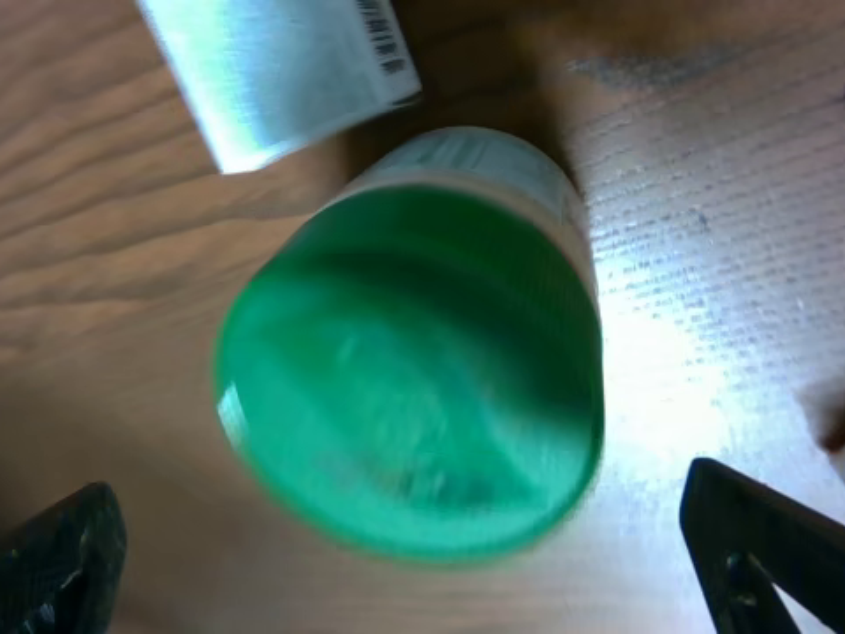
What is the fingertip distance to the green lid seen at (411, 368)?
2.8 cm
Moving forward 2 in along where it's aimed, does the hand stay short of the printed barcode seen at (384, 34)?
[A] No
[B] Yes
B
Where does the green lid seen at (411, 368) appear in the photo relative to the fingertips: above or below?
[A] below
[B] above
B
